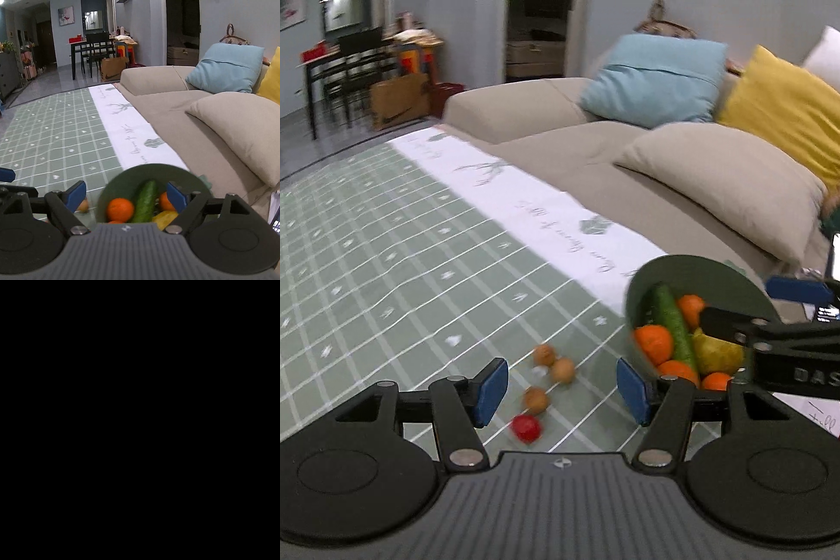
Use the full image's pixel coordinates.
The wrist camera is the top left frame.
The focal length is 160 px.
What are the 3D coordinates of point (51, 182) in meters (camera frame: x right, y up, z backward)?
(-0.222, -0.106, -0.353)

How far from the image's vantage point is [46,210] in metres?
0.078

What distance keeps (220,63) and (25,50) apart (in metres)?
5.447

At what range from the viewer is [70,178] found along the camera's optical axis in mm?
367

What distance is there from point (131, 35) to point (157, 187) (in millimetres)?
3186

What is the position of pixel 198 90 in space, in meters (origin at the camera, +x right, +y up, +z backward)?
(0.355, 0.298, -0.897)

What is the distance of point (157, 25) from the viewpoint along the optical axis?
1.944 m

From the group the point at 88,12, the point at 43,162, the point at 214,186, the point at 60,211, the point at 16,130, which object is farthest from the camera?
the point at 88,12

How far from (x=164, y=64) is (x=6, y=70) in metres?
2.993

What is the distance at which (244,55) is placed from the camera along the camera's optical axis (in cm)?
70.1

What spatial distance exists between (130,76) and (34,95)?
2.231 meters

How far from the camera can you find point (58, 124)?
584 mm

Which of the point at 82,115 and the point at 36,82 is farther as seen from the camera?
the point at 36,82

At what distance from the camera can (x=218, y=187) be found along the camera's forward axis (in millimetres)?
358

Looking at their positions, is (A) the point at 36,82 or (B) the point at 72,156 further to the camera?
(A) the point at 36,82

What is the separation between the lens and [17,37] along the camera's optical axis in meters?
3.078

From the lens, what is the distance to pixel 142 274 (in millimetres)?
33
